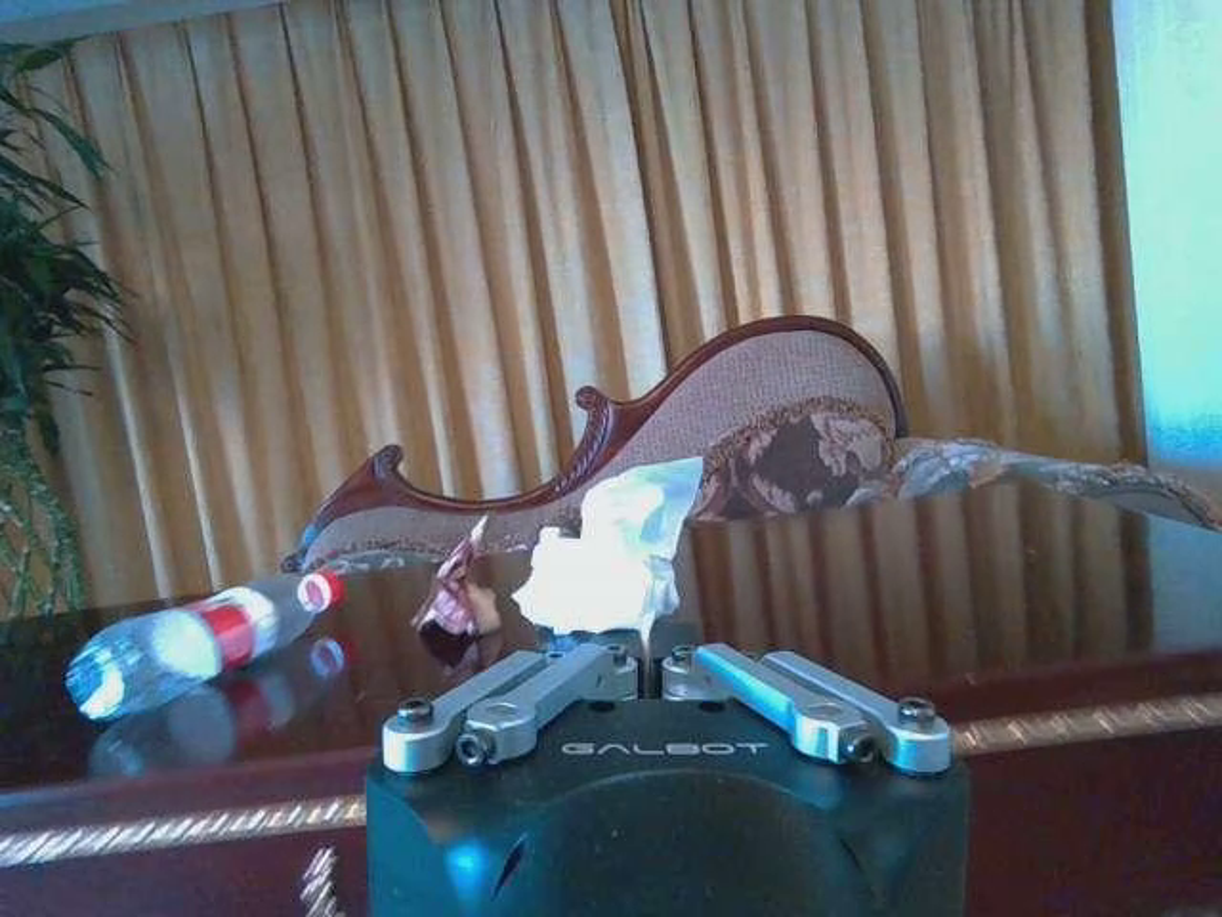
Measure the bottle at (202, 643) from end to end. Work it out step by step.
Physical size ≈ 19.6 cm
Edges: (68, 684), (330, 606)
Apparent size = √((330 − 68)² + (684 − 606)²) = 273 px
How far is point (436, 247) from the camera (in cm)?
248.0
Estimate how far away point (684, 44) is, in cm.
240.4
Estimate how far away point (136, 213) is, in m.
2.492
